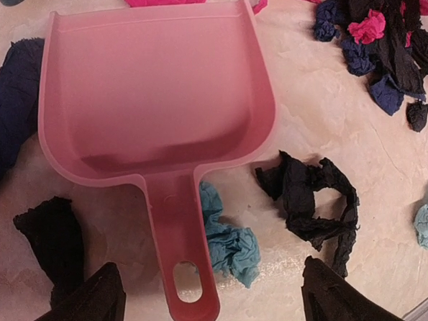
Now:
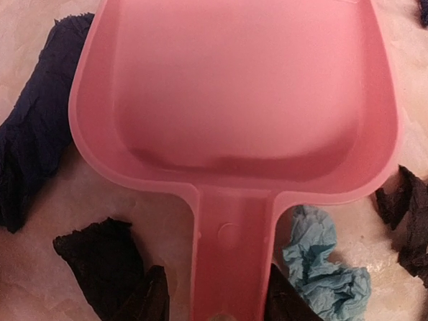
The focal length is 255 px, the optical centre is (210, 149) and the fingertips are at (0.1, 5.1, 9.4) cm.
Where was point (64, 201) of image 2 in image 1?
[21, 186]
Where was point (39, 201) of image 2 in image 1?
[0, 189]
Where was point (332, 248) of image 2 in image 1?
[220, 212]
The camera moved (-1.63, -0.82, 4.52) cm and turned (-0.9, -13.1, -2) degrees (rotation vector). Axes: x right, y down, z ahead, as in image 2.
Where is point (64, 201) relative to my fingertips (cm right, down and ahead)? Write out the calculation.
In image 1: (21, 186)
Lens distortion: too large to triangulate
Depth by eye ≈ 11.6 cm
Right of the camera ≈ -7.6 cm
Down from the camera ≈ 2.7 cm
From the fingertips = (right, down, depth) - fingertips = (-7.6, 2.7, 11.6) - (0.1, 5.1, 9.4) = (-7.7, -2.4, 2.2) cm
Between the fingers? no
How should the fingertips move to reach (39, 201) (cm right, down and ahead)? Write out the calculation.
In image 1: (0, 189)
Lens distortion: too large to triangulate
Depth by eye ≈ 11.7 cm
Right of the camera ≈ -9.5 cm
Down from the camera ≈ 2.9 cm
From the fingertips = (right, down, depth) - fingertips = (-9.5, 2.9, 11.7) - (0.1, 5.1, 9.4) = (-9.6, -2.2, 2.3) cm
Between the fingers? no
